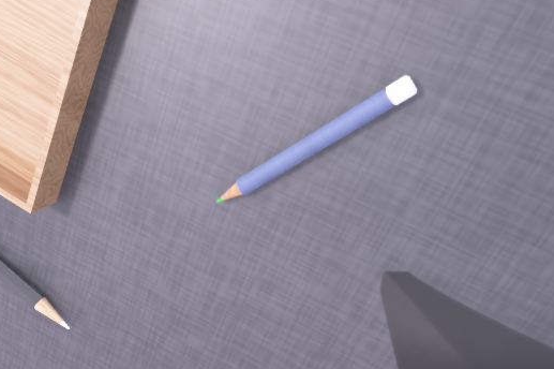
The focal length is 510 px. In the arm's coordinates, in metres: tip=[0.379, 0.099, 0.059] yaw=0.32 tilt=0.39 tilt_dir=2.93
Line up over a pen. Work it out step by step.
Pen: pixel (324, 136)
Where the gripper would land: (308, 149)
Error right in the image: about 0.006 m
Error up in the image: about 0.006 m
Image right, in the arm's axes = (cos(yaw), sin(yaw)) = (cos(0.32), sin(0.32)) = (0.949, 0.315)
Image up, in the arm's axes = (-sin(yaw), cos(yaw)) = (-0.315, 0.949)
Move = error right * image right + error up * image up = 0.006 * (0.949, 0.315) + 0.006 * (-0.315, 0.949) = (0.004, 0.008) m
Goal = tip + move = (0.379, 0.099) + (0.004, 0.008) = (0.383, 0.107) m
Length of the move = sqrt(0.004^2 + 0.008^2) = 0.009 m
Lined up already (within 0.02 m)? 0.009 < 0.02, so yes
